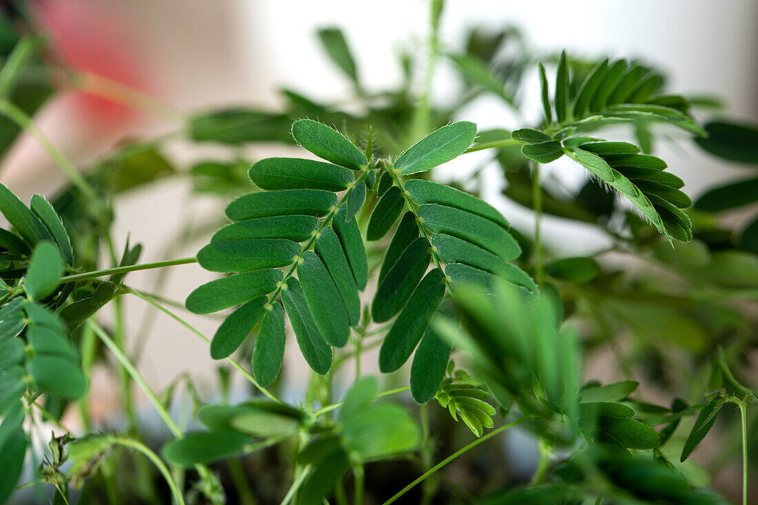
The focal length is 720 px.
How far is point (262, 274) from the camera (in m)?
0.063
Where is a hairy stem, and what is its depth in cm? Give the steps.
Location: (205, 339)
Endpoints: (127, 288), (280, 402)
Size in pixels = √((280 - 127)² + (402 - 288)²) = 191 px
Actual size ≈ 1.7 cm
Distance = focal length × actual size / size in pixels = 720 × 1.7 / 191 = 6.4 cm
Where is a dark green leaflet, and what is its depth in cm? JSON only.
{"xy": [281, 204], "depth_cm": 6.3}
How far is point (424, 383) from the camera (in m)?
0.058
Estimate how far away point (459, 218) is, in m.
0.062
